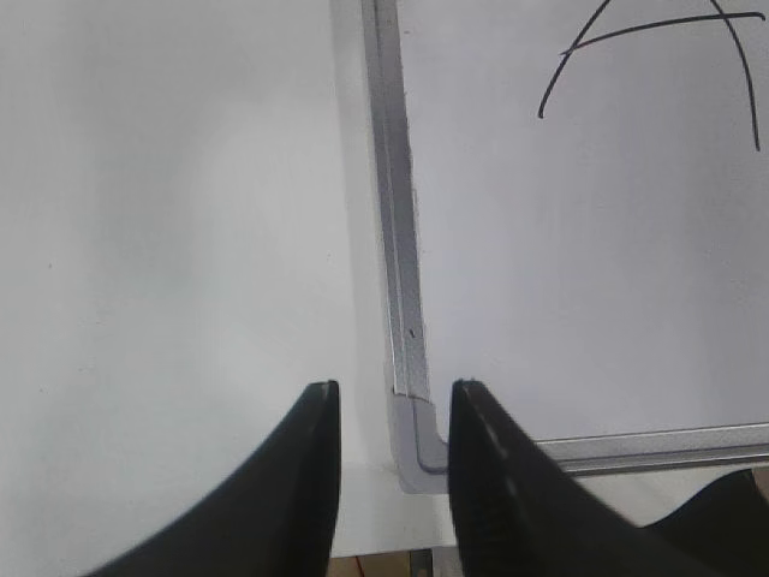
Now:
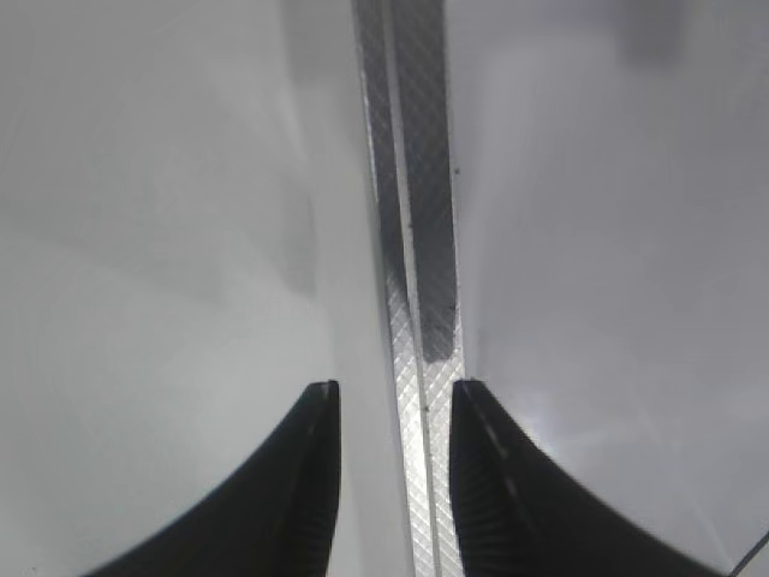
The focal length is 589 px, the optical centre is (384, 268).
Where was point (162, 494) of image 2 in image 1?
[220, 121]
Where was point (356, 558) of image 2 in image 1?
[336, 168]
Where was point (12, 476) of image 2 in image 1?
[130, 108]
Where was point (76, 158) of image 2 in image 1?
out of view
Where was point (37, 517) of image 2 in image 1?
[139, 139]
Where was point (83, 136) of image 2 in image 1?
out of view
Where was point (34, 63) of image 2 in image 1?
out of view
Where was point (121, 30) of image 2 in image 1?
out of view
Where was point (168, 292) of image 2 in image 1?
out of view
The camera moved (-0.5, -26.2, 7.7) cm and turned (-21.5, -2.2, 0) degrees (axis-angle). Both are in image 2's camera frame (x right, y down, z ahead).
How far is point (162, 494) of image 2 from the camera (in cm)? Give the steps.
Same point in image 1: (220, 121)
Lens distortion: small
Without the rotation = (220, 121) rotated by (21.5, 2.2, 0) degrees = (216, -149)
Parallax in y = -149 - 494 = -643 px
Pixels from centre = -149 - 268 = -417 px
Depth = (focal length * move down - pixels from centre * move ahead) / parallax = (589 * (-26.2) - (-417) * 7.7) / (-643) = (-15431.8 - (-3210.9)) / (-643) = -12220.9 / (-643) = 19.0 cm
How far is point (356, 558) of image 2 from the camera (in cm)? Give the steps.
Same point in image 1: (336, 168)
Lens distortion: small
Without the rotation = (336, 168) rotated by (21.5, 2.2, 0) degrees = (353, -87)
Parallax in y = -87 - 558 = -645 px
Pixels from centre = -87 - 268 = -355 px
Depth = (focal length * move down - pixels from centre * move ahead) / parallax = (589 * (-26.2) - (-355) * 7.7) / (-645) = (-15431.8 - (-2733.5)) / (-645) = -12698.3 / (-645) = 19.7 cm
